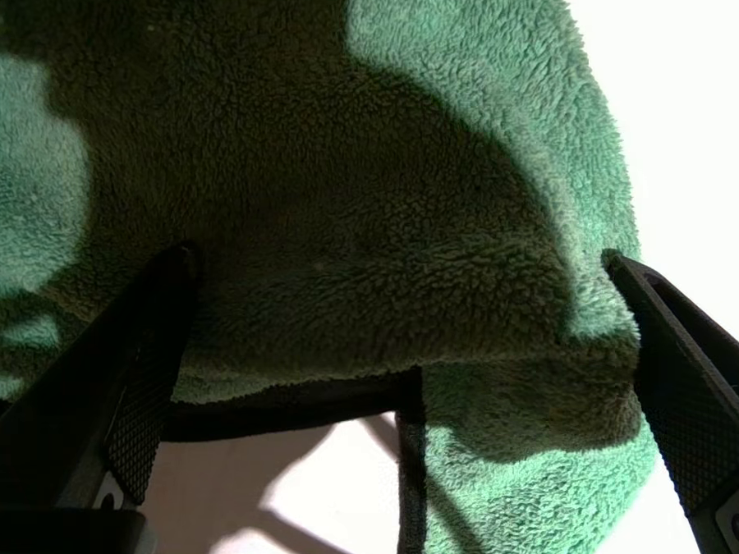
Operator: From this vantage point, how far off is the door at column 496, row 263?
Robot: Can't see any door
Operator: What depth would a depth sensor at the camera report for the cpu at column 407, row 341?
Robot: Can't see any cpu
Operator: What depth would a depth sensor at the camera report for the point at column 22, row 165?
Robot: 5 inches
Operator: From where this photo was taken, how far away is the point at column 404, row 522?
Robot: 7 inches
